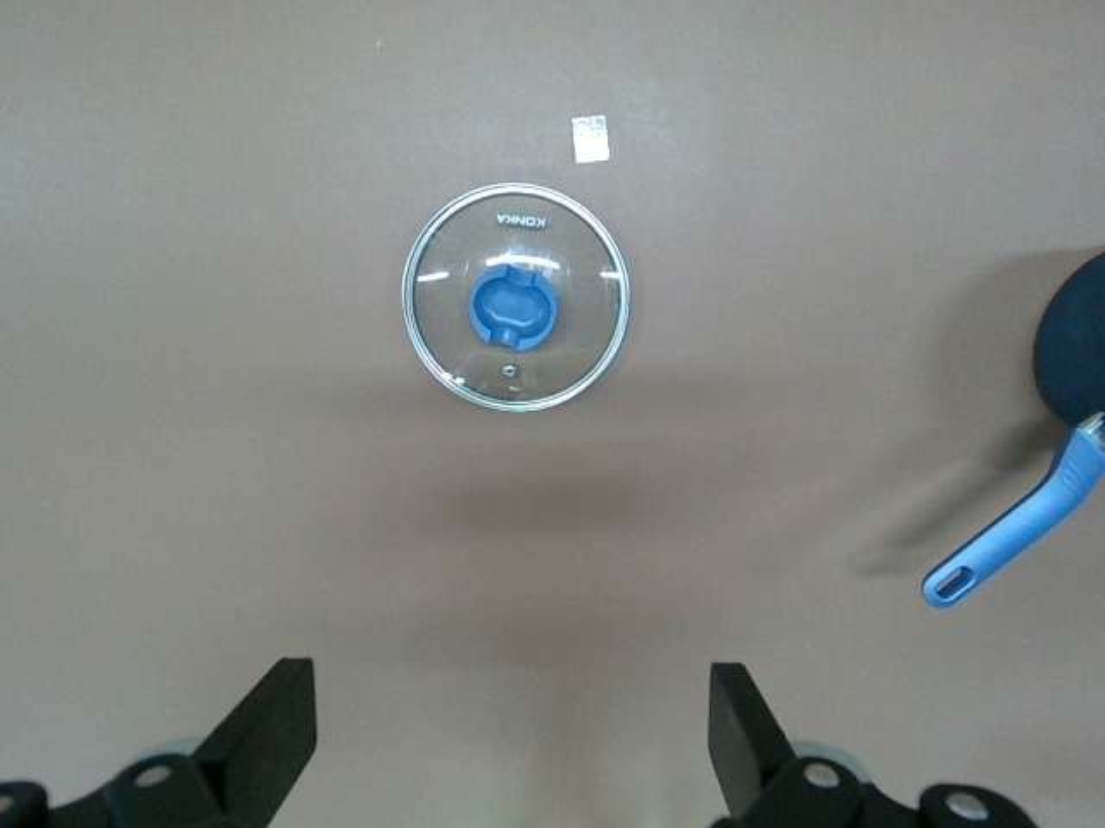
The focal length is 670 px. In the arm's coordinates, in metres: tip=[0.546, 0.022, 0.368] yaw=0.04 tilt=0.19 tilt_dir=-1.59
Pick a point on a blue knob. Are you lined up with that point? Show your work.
Blue knob: pixel (511, 301)
Going straight down, the gripper lands at: (549, 368)
Error right in the image ≈ -0.025 m
Error up in the image ≈ 0.057 m
Image right, in the arm's axes = (cos(yaw), sin(yaw)) = (cos(0.04), sin(0.04)) = (0.999, 0.040)
Image up, in the arm's axes = (-sin(yaw), cos(yaw)) = (-0.040, 0.999)
Move = error right × image right + error up × image up = -0.025 × (0.999, 0.040) + 0.057 × (-0.040, 0.999) = (-0.027, 0.056) m
Goal = tip + move = (0.546, 0.022) + (-0.027, 0.056) = (0.519, 0.078) m
Distance to move = √((-0.027)² + 0.056²) = 0.062 m
Lined up (within 0.02 m)? 0.062 ≥ 0.02, so no
